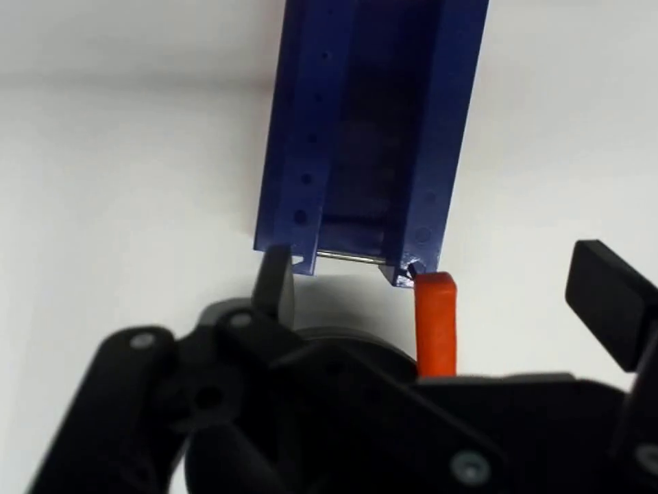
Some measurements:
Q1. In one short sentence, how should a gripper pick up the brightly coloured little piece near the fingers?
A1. Close the fingers gently on its two long sides.

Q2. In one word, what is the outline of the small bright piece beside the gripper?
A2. Rectangular

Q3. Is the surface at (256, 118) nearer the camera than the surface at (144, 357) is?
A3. No.

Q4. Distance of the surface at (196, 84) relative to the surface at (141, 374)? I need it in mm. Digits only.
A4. 307

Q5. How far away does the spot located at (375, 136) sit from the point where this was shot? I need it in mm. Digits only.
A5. 344

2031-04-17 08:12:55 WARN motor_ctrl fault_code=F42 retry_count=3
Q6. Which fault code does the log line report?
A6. F42

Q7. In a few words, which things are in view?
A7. A blue channel-shaped object, an orange-red block and a black gripper

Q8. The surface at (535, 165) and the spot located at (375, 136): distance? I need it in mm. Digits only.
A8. 134

